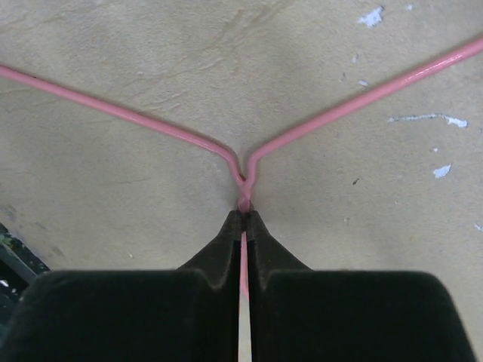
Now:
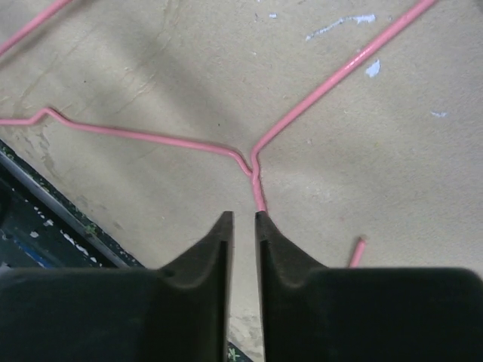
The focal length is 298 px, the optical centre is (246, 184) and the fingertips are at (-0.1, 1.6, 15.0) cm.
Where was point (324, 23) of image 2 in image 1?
[414, 111]
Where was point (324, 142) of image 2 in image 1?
[361, 225]
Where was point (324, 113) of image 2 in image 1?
[374, 197]
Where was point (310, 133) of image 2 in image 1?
[350, 213]
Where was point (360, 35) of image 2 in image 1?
[444, 136]
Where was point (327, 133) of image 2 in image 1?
[369, 216]
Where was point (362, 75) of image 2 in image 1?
[429, 173]
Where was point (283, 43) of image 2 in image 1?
[361, 115]
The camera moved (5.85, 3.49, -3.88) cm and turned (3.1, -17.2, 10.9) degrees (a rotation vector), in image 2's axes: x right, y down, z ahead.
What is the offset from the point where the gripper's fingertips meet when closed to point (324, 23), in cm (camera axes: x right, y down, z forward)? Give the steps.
Match in image 1: (414, 111)
Lens distortion: small
Corrected for the turn = (414, 111) rotated by (-3.1, 17.2, -10.9) degrees = (534, 65)
Disparity in x = 534 - 324 = 210 px
Pixels from centre = 534 - 246 = 288 px
Depth = (focal length * move right - pixels from centre * move ahead) / disparity = (298 * 5.85 - 288 * (-3.88)) / 210 = (1743.3 - (-1117.44)) / 210 = 2860.74 / 210 = 13.6 cm
Right of the camera: about 3.6 cm
Down from the camera: about -7.5 cm
From the fingertips = (right, down, depth) - fingertips = (3.6, -7.5, 13.6) - (-0.1, 1.6, 15.0) = (3.7, -9.1, -1.4) cm
Between the fingers? no
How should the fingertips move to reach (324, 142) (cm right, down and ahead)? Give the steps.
Match in image 1: (361, 225)
Lens distortion: small
Corrected for the turn = (361, 225) rotated by (-3.1, 17.2, -10.9) degrees = (492, 214)
Disparity in x = 492 - 324 = 168 px
Pixels from centre = 492 - 246 = 246 px
Depth = (focal length * move right - pixels from centre * move ahead) / disparity = (298 * 5.85 - 246 * (-3.88)) / 168 = (1743.3 - (-954.48)) / 168 = 2697.78 / 168 = 16.1 cm
Right of the camera = (x - centre x) * depth / focal length = (324 - 246) * 16.1 / 298 = 4.2 cm
Down from the camera = (y - centre y) * depth / focal length = (142 - 184) * 16.1 / 298 = -2.3 cm
From the fingertips = (right, down, depth) - fingertips = (4.2, -2.3, 16.1) - (-0.1, 1.6, 15.0) = (4.3, -3.9, 1.1) cm
Between the fingers? no
